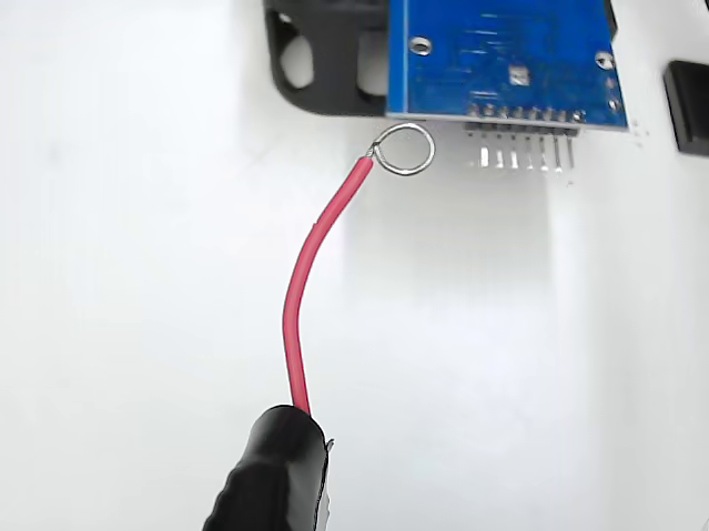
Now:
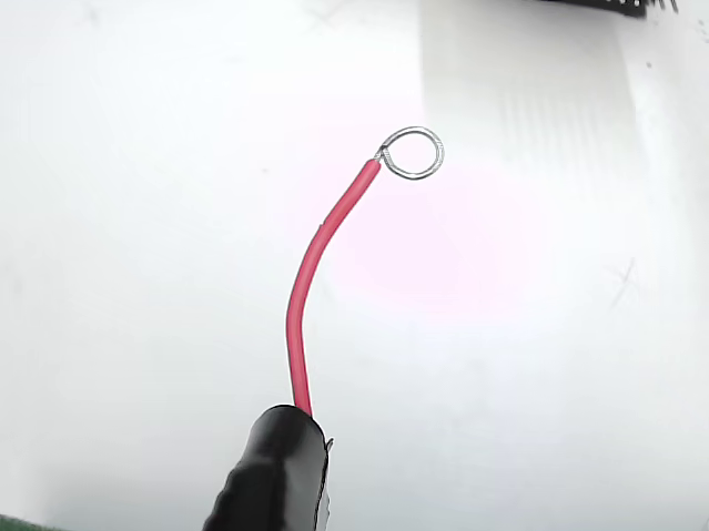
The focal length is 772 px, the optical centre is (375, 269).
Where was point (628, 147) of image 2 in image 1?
[542, 274]
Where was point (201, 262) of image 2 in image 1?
[157, 403]
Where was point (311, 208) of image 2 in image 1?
[246, 354]
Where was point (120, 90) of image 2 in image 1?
[82, 237]
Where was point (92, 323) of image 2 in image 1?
[74, 454]
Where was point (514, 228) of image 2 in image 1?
[424, 366]
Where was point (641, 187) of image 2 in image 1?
[551, 315]
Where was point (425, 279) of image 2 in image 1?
[343, 417]
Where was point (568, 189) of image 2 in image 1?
[478, 323]
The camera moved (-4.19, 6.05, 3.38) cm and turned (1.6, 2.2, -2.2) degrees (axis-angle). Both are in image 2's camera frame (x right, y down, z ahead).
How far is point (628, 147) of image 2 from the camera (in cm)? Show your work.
In image 1: (542, 274)
Lens distortion: too large to triangulate
Depth ≈ 28.0 cm
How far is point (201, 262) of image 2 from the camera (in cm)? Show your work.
In image 1: (157, 403)
Lens distortion: too large to triangulate
Depth ≈ 25.0 cm
